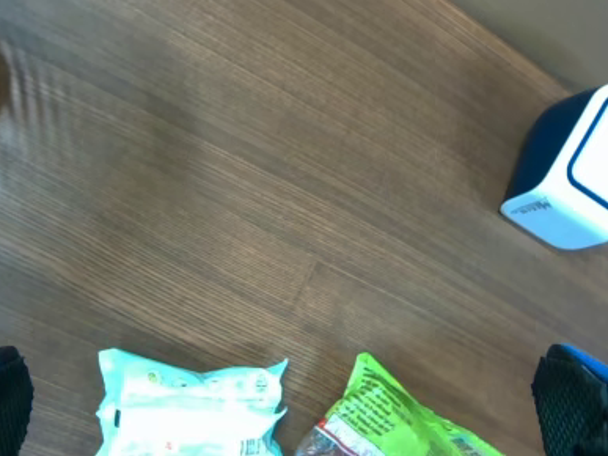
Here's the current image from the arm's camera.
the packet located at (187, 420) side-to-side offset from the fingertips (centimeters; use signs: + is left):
+6.0
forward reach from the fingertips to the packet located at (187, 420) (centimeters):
14.8
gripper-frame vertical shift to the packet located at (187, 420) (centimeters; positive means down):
+19.0
